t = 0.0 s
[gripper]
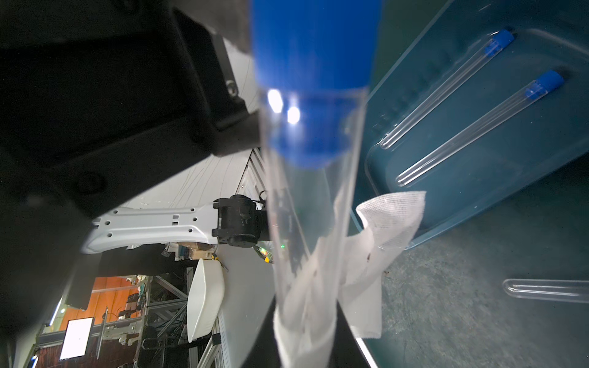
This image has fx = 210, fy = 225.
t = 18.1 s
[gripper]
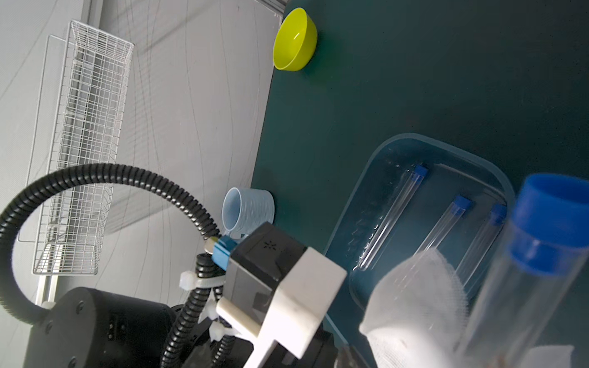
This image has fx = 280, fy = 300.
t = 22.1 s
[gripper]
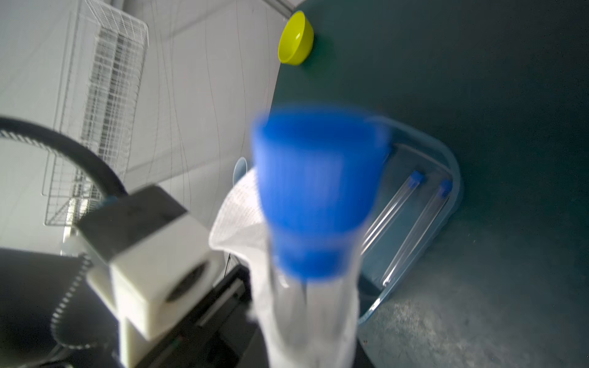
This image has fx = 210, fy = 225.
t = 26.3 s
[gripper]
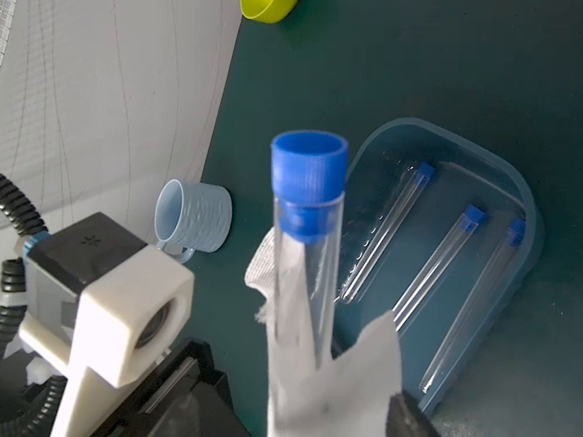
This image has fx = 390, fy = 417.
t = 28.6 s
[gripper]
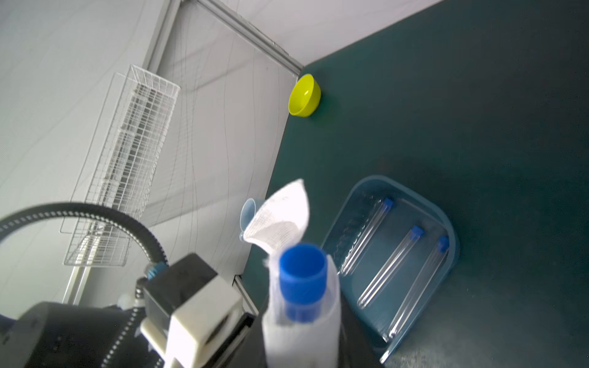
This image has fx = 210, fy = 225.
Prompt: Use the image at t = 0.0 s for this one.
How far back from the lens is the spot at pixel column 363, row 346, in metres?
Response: 0.276m.

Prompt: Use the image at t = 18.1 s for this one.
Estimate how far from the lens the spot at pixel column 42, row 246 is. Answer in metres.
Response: 0.492m.

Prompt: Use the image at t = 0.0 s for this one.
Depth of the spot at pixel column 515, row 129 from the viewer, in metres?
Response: 0.195m.

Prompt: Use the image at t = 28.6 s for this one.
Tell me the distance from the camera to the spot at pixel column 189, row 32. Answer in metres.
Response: 0.550m.

